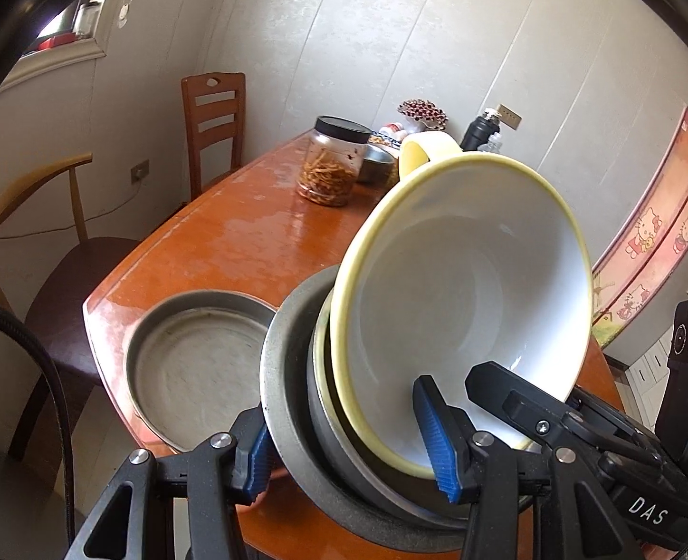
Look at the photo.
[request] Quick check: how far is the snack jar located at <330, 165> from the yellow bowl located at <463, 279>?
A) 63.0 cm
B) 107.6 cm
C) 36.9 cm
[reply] C
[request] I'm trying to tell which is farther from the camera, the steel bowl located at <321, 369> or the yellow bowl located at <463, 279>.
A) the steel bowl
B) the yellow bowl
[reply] B
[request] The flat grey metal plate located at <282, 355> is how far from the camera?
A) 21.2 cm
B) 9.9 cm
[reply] B
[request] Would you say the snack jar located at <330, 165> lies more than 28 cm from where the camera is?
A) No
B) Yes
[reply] B
